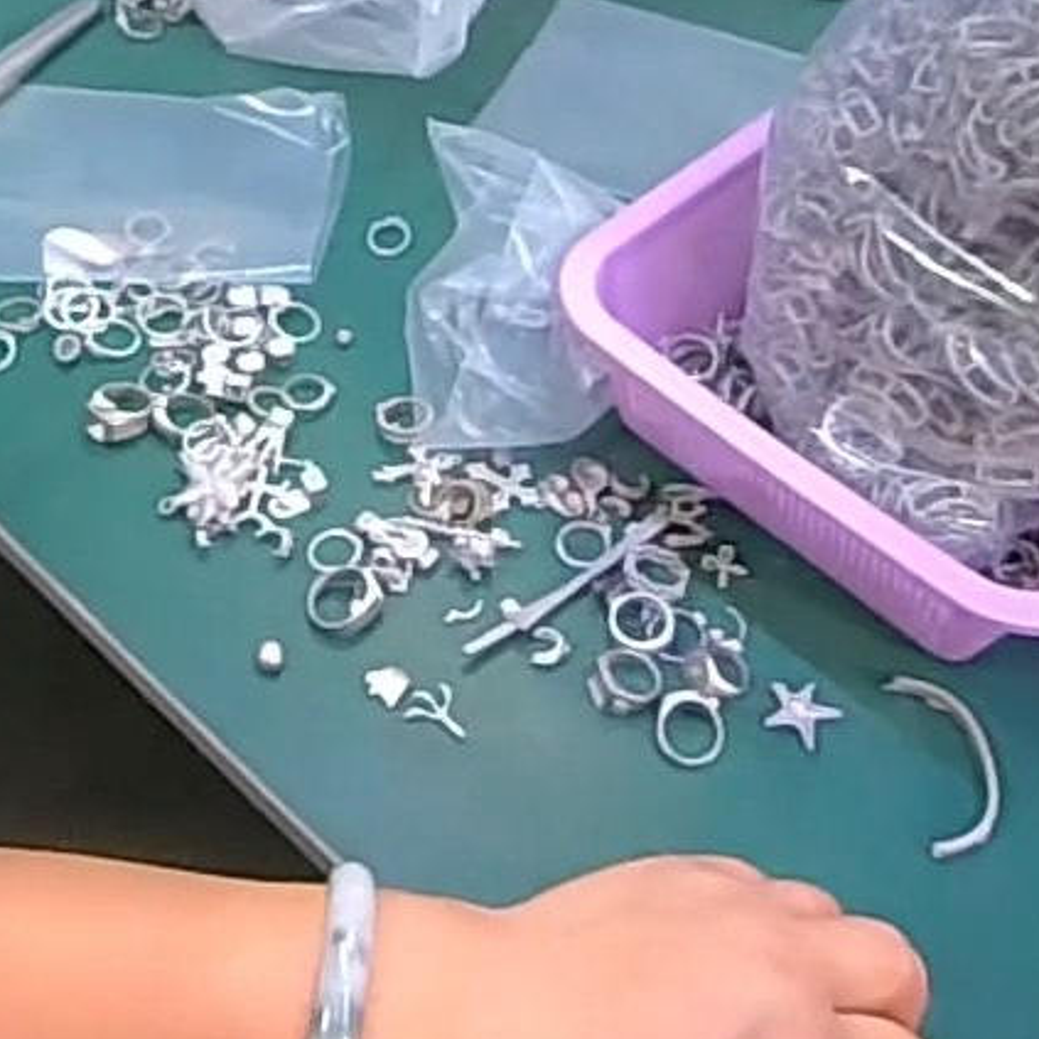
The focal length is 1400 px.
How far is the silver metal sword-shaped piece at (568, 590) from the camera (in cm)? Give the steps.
Opposite edges: (465, 660), (670, 512)
Physical span ≈ 9.4 cm
Apparent span = √((670 − 465)² + (660 − 512)²) = 253 px
Depth = focal length × physical span ÷ apparent span = 1400 × 9.4 ÷ 253 = 52.0 cm
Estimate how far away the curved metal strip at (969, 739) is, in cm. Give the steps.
Opposite edges: (909, 673), (962, 860)
Physical span ≈ 6.7 cm
Apparent span = √((962 − 909)² + (860 − 673)²) = 194 px
Depth = focal length × physical span ÷ apparent span = 1400 × 6.7 ÷ 194 = 48.4 cm
